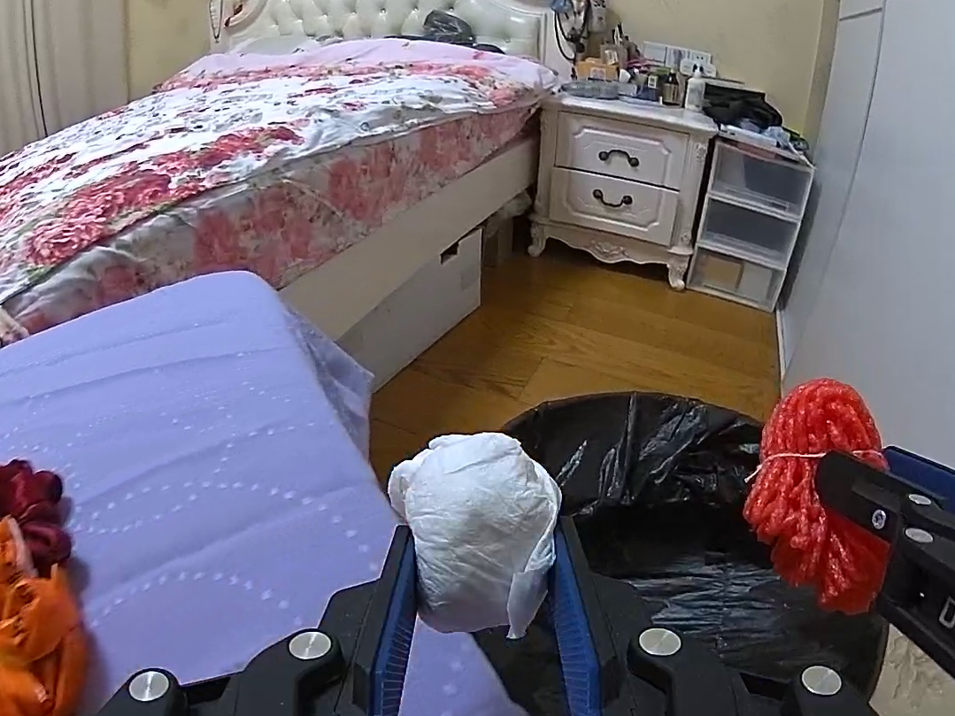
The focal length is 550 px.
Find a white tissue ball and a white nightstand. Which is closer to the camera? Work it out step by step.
White tissue ball: at (477, 505), depth ≈ 10.6 cm
White nightstand: at (619, 169), depth ≈ 149.6 cm
Comparison: 10.6 < 149.6
Answer: white tissue ball
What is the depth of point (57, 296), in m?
0.430
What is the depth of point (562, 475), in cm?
35.9
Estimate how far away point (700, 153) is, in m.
1.378
